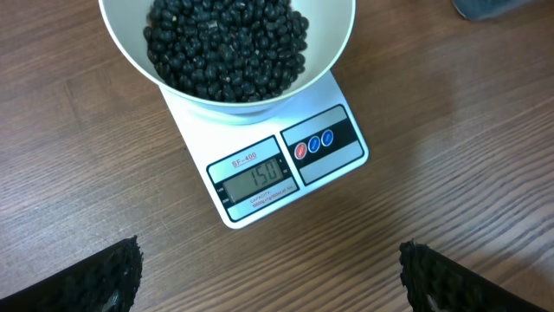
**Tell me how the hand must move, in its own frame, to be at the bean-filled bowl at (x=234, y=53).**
Head 36 mm to the left, 46 mm up and 177 mm forward.

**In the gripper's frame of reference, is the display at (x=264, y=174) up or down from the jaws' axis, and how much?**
The up/down offset of the display at (x=264, y=174) from the tool axis, in the gripper's frame, is 55 mm down.

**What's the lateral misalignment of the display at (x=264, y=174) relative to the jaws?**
Approximately 12 mm to the left.

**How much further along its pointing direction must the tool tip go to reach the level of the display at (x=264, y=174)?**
151 mm along the approach axis.

